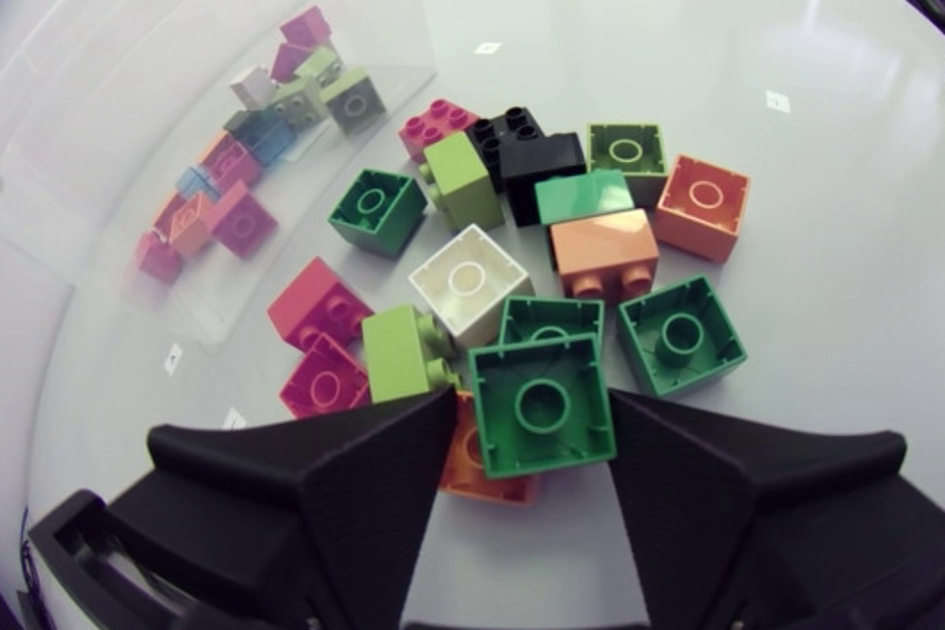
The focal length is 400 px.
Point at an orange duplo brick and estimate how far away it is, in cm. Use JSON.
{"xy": [604, 242], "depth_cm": 12.4}
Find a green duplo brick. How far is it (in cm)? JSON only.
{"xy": [545, 424], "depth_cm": 9.9}
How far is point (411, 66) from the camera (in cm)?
22.2
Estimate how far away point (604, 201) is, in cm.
13.1
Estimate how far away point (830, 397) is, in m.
0.115
